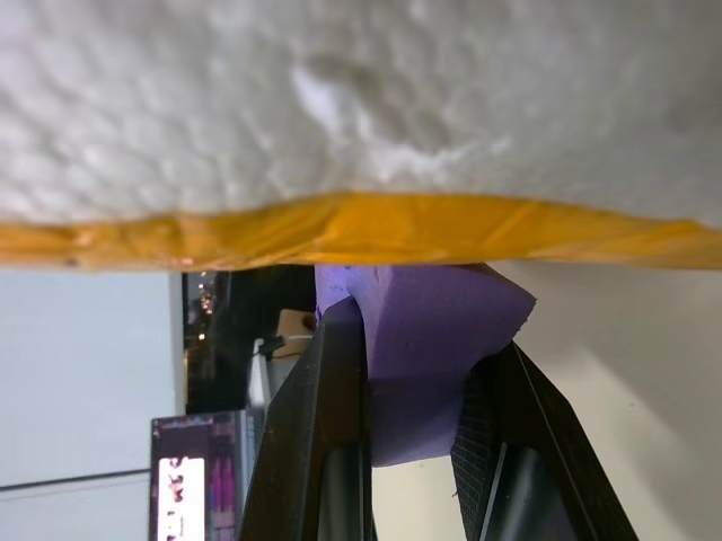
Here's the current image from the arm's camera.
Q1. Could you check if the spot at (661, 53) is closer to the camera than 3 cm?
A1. no

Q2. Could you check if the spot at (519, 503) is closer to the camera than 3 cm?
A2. no

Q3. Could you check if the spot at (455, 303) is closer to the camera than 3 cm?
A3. no

